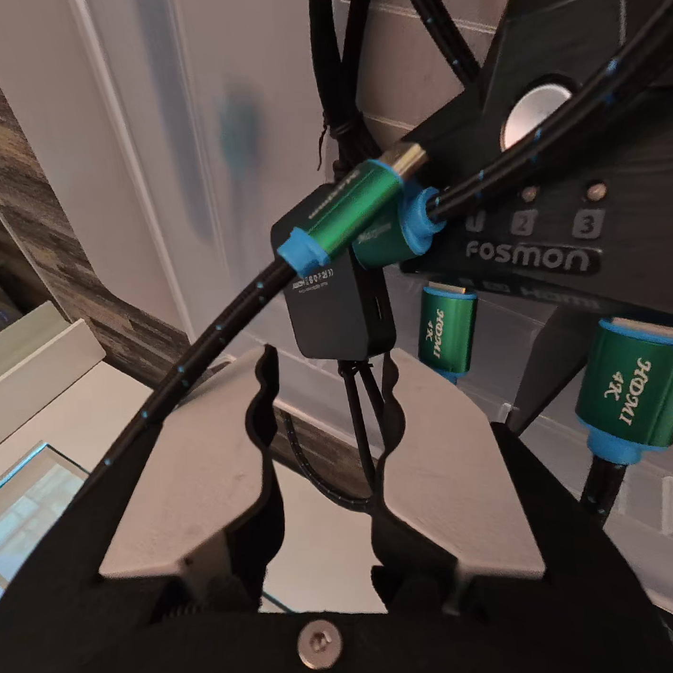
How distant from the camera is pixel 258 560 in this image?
0.069m

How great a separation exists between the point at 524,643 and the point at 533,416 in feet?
0.323

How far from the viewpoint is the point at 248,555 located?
2.60 inches

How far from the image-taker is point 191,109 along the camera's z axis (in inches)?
8.88

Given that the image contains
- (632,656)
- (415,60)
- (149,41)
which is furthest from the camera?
(149,41)

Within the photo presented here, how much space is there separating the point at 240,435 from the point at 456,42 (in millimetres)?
131

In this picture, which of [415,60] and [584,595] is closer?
[584,595]

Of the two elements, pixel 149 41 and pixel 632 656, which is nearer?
pixel 632 656

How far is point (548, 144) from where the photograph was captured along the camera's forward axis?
3.00 inches

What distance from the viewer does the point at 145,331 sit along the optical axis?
2340 mm

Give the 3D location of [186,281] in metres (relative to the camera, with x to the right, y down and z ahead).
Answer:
(-0.130, -0.043, 0.336)

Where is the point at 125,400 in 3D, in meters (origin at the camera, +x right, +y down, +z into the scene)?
(-1.586, 0.514, 2.805)

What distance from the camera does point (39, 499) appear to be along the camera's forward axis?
236.3 cm

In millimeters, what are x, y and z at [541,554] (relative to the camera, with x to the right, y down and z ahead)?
(34, 37, 61)

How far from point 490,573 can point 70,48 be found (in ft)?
1.067

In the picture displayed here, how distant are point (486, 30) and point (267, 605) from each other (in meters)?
2.559

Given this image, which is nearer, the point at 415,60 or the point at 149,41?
the point at 415,60

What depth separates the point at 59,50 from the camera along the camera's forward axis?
0.245 m

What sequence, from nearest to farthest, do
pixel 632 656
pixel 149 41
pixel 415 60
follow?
pixel 632 656 < pixel 415 60 < pixel 149 41

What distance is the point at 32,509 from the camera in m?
2.321

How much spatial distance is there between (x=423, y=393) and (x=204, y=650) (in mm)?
74

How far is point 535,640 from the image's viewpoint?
4.9 centimetres
